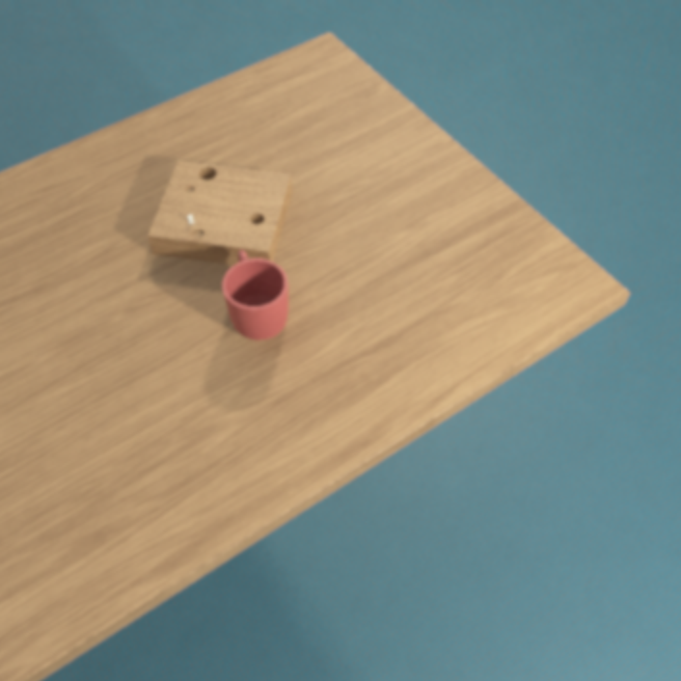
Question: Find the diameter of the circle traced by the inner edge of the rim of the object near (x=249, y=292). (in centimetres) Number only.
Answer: 7.8

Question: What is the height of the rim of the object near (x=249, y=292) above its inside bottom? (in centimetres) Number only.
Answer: 6.7

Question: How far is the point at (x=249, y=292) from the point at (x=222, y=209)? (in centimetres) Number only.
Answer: 14.5

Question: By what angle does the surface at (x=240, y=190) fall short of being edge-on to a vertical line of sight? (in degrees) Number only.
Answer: 90

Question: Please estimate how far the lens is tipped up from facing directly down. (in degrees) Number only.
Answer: 35

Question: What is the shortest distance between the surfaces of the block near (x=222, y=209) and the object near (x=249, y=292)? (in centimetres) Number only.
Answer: 1.5

